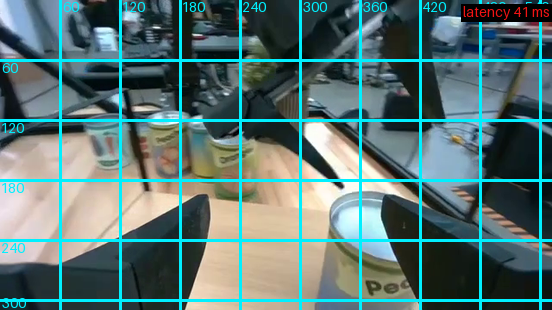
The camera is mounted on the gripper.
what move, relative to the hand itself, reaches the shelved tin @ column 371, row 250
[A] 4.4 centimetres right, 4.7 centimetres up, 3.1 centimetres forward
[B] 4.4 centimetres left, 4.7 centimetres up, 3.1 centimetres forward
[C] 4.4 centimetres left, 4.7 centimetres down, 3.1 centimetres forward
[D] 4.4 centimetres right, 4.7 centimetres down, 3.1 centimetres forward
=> [D] 4.4 centimetres right, 4.7 centimetres down, 3.1 centimetres forward
